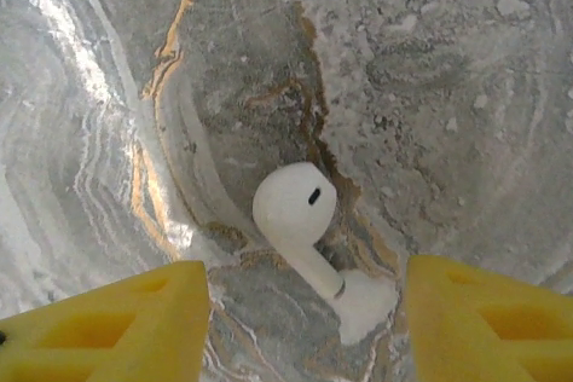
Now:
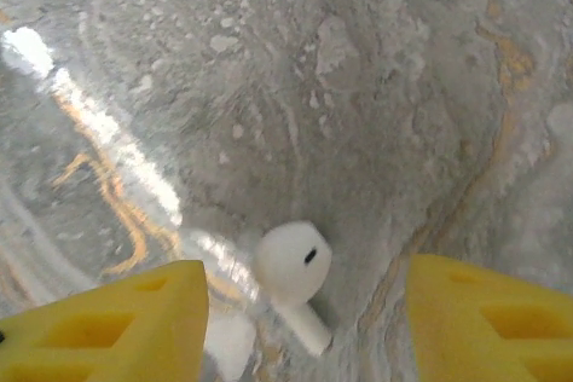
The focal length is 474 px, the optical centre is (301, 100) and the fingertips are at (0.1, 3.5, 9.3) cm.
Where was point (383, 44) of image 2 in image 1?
out of view
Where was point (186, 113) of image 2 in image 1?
[436, 67]
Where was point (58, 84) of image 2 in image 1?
out of view
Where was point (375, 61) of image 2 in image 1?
out of view
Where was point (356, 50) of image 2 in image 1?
out of view
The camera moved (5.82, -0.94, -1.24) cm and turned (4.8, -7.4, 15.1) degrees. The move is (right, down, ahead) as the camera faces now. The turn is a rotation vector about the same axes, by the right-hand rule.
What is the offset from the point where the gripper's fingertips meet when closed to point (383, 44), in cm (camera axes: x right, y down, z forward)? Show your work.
Same point in image 1: out of view, so can't triangulate
Estimated depth ≈ 8.9 cm
Right of the camera = (x - centre x) * depth / focal length = (383 - 301) * 8.9 / 474 = 1.5 cm
Down from the camera = (y - centre y) * depth / focal length = (44 - 100) * 8.9 / 474 = -1.1 cm
From the fingertips = (right, down, depth) - fingertips = (1.5, -1.1, 8.9) - (0.1, 3.5, 9.3) = (1.4, -4.6, -0.4) cm
Between the fingers? no
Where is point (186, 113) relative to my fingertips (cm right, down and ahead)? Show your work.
Same point in image 1: (436, 67)
Lens distortion: small
Corrected for the turn = (436, 67) rotated by (-4.8, 7.4, -15.1) degrees = (495, 62)
Shift in x = 495 - 186 = 309 px
Pixels from centre = 495 - 301 = 194 px
Depth = (focal length * move right - pixels from centre * move ahead) / shift = (474 * 5.82 - 194 * (-1.24)) / 309 = (2758.68 - (-240.56)) / 309 = 2999.24 / 309 = 9.7 cm
Right of the camera = (x - centre x) * depth / focal length = (186 - 301) * 9.7 / 474 = -2.4 cm
Down from the camera = (y - centre y) * depth / focal length = (113 - 100) * 9.7 / 474 = 0.3 cm
From the fingertips = (right, down, depth) - fingertips = (-2.4, 0.3, 9.7) - (0.1, 3.5, 9.3) = (-2.5, -3.2, 0.4) cm
Between the fingers? no
